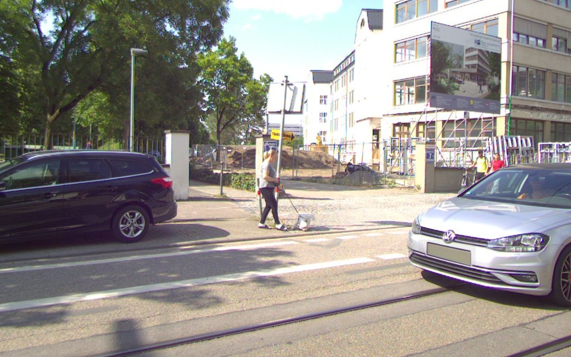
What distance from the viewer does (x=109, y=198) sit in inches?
291

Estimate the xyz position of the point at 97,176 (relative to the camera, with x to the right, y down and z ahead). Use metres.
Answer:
(-3.04, -0.03, 7.07)

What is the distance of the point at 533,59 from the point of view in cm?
3924

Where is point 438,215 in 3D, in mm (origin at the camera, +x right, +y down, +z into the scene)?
(1921, 443, 5915)

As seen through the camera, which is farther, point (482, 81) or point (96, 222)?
point (482, 81)

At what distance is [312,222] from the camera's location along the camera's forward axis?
9.93m

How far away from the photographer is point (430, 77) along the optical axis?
63.6ft

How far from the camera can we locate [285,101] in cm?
988

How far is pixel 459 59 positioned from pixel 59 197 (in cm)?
1845

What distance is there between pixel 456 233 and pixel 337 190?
448 inches

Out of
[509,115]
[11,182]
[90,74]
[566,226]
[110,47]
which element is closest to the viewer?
[566,226]

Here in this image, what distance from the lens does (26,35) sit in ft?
53.1

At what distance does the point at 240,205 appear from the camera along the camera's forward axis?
1172 centimetres

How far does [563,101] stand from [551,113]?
2.24 meters

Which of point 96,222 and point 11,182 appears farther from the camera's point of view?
point 96,222

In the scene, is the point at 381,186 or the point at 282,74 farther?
the point at 381,186

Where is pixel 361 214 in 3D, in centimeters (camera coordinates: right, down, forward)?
(190, 87, 1167)

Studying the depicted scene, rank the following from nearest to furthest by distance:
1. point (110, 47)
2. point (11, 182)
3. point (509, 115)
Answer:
point (11, 182), point (110, 47), point (509, 115)

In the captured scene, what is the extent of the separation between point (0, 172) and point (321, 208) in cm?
770

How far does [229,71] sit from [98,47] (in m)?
23.5

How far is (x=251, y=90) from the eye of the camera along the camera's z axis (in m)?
40.4

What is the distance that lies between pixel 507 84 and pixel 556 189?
33560mm

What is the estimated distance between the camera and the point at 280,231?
8924 mm
